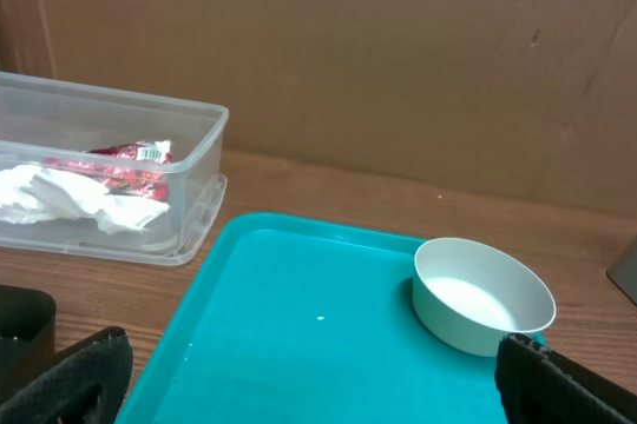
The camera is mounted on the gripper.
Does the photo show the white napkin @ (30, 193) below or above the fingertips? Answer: Above
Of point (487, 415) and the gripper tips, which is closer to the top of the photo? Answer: The gripper tips
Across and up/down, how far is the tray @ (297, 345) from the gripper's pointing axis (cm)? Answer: 1.4 centimetres left, 15.2 centimetres down
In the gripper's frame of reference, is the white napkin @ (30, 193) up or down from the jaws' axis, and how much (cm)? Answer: 5.9 centimetres down
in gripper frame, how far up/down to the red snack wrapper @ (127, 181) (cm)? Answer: 4.5 centimetres down
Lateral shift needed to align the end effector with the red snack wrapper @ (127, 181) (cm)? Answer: 15.8 centimetres left
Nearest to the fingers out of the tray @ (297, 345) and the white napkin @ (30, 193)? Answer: The tray
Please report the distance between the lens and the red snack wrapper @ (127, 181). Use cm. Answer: 32.0 centimetres
